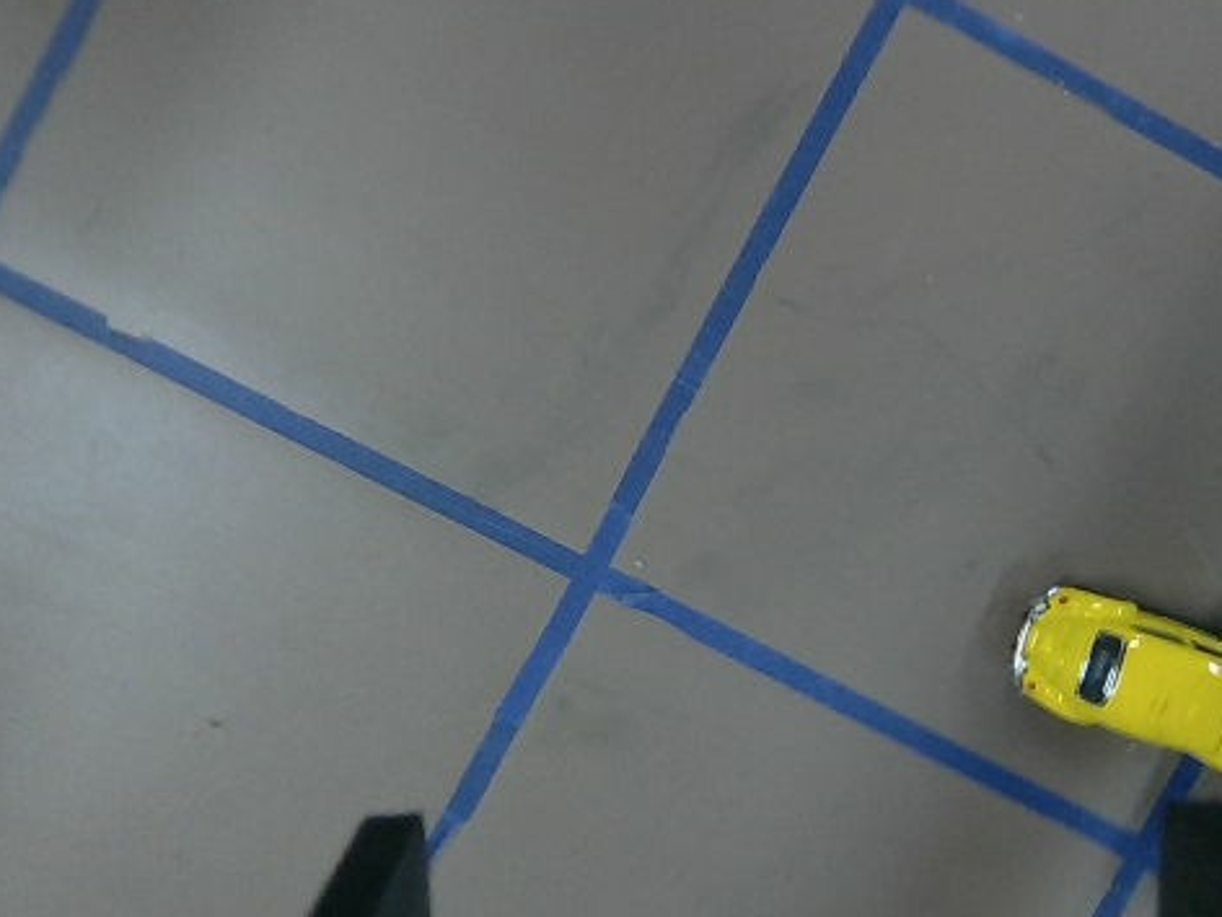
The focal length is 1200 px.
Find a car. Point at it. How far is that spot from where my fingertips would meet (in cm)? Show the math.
Where the fingertips would meet: pixel (785, 832), depth ≈ 16.0 cm
Car: pixel (1109, 664), depth ≈ 41.9 cm
Ahead = object depth - fingertip depth = 41.9 - 16.0 = 25.9 cm
Right of the fingertips ≈ 13.2 cm
Down from the fingertips ≈ 3.5 cm
Distance = √(ahead² + right² + down²) = √(25.9² + 13.2² + 3.5²) = 29.3 cm
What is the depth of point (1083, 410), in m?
0.443
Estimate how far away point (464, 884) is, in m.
0.445
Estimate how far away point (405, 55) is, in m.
0.418
